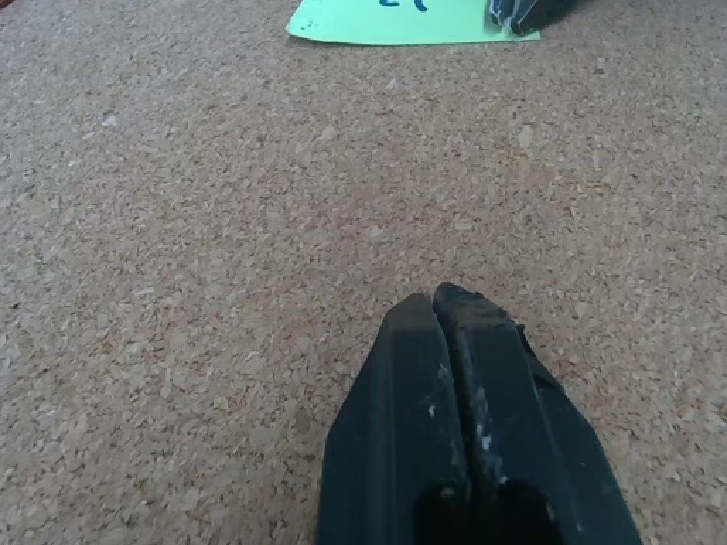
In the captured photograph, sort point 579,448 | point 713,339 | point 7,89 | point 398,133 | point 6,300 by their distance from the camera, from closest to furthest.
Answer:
point 579,448, point 713,339, point 6,300, point 398,133, point 7,89

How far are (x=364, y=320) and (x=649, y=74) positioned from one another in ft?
0.342

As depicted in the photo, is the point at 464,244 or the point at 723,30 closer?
the point at 464,244

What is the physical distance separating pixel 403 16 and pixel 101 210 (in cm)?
10.6

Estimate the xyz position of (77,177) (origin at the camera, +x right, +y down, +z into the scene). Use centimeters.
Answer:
(-7.0, -2.3, 13.8)

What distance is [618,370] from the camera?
9.3cm

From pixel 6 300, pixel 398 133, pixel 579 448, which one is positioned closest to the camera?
pixel 579 448

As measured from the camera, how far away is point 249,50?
0.166 m

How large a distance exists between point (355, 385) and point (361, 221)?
0.160ft

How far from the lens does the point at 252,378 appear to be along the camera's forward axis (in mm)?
100

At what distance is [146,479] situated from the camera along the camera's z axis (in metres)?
0.091

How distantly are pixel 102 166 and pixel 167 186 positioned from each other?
20mm

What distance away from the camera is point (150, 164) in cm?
13.8

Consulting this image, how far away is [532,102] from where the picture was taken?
0.139 metres

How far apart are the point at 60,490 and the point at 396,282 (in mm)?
67

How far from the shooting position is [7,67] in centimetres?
17.3

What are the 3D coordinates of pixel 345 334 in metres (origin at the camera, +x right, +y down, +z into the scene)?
(-0.003, 0.012, 0.103)

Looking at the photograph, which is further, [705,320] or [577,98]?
[577,98]

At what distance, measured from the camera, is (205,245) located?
0.120 metres

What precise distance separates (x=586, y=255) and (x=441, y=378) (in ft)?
0.177

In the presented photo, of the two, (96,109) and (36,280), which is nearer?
(36,280)

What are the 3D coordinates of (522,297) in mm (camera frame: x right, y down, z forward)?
(30, 5, 104)

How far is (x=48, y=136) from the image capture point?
0.149 m
